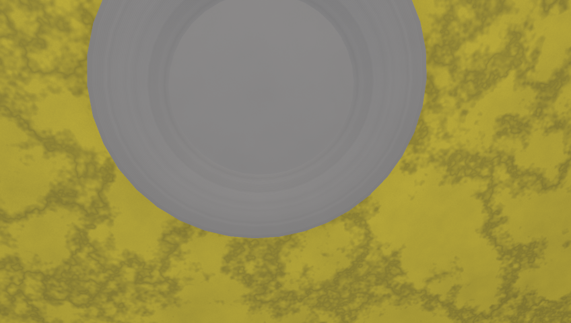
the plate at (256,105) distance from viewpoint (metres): 0.29
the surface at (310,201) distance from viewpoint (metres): 0.32
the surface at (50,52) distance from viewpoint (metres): 0.27
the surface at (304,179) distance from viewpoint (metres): 0.32
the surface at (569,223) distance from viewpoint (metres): 0.38
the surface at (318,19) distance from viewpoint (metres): 0.28
